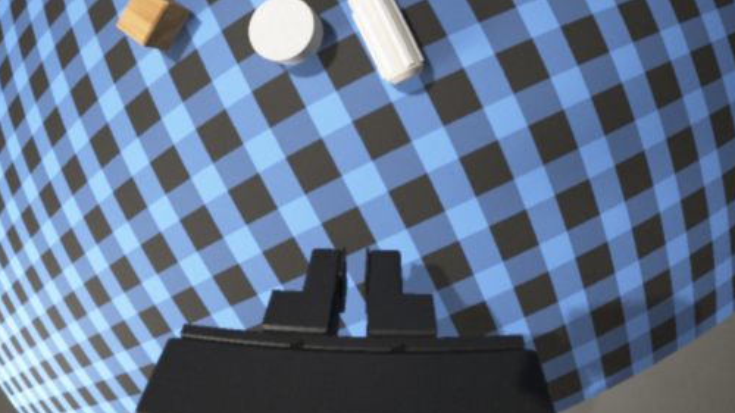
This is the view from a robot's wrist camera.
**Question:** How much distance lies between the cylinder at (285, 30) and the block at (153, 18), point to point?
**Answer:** ~7.7 cm

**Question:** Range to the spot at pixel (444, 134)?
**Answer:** ~19.8 cm

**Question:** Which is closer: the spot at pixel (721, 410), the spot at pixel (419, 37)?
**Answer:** the spot at pixel (419, 37)

